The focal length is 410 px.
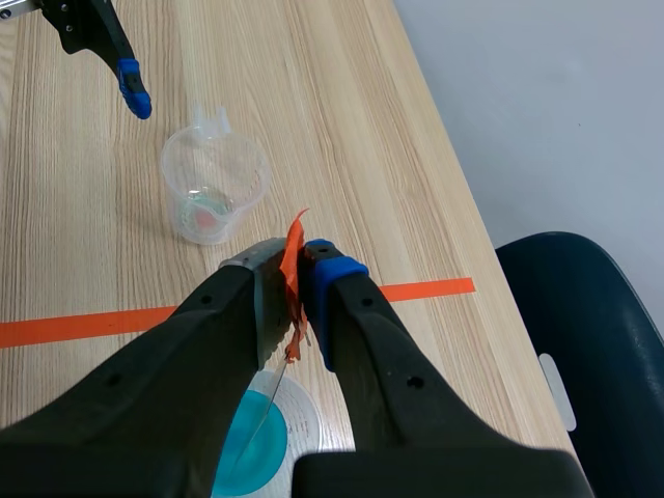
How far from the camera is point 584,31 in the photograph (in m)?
0.73

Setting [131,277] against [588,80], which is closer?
[131,277]

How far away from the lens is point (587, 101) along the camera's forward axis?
0.81 meters

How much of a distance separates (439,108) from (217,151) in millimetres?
653

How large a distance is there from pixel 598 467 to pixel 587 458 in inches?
0.58

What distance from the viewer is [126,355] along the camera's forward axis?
68 millimetres

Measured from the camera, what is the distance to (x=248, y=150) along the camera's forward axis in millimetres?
387

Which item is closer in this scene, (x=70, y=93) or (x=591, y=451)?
(x=70, y=93)

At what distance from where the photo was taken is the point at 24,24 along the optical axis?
1.439 feet

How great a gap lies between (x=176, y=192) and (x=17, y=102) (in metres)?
0.22

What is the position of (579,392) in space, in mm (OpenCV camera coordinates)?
(332, 201, 552)

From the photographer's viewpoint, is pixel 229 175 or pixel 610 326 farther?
pixel 610 326

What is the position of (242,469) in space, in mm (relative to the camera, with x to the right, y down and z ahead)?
(-80, 185, 334)

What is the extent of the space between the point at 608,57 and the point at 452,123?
32.7cm

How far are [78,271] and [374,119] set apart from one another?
0.43 metres

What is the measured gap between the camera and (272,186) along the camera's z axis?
1.571 feet

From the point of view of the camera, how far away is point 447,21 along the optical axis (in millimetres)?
805

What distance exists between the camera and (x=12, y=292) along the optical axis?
1.087 feet

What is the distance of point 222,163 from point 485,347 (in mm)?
386

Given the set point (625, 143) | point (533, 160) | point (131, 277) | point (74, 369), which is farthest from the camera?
point (533, 160)

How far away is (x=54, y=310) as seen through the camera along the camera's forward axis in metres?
0.34

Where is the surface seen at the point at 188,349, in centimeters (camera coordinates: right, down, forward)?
(-2.7, 1.8, 7.3)

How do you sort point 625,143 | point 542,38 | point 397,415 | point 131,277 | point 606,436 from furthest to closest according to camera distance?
point 625,143
point 542,38
point 606,436
point 131,277
point 397,415
